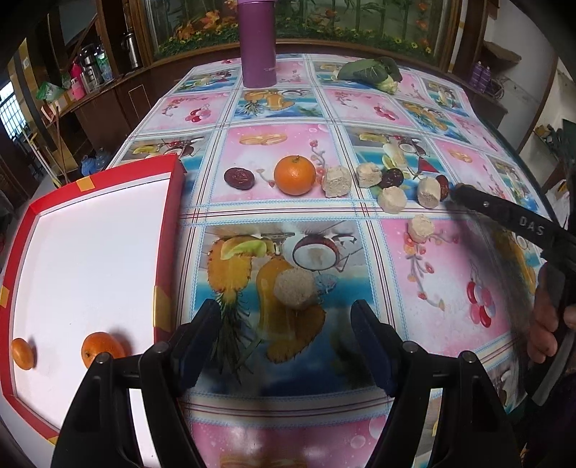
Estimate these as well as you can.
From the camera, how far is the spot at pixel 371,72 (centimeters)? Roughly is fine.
~32 centimetres.

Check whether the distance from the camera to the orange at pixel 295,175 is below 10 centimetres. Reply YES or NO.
NO.

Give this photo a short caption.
Gripper over a fruit-patterned table

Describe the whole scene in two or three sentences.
A table covered with a colourful fruit-print cloth has small round items scattered across it, including an orange fruit and several beige and dark pieces. A white tray with a red rim sits on the left with a few orange and brown items inside, and black gripper fingers reach in from the bottom. A hand is visible at the right edge near a black tool, and there are windows in the background.

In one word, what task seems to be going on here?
Sorting

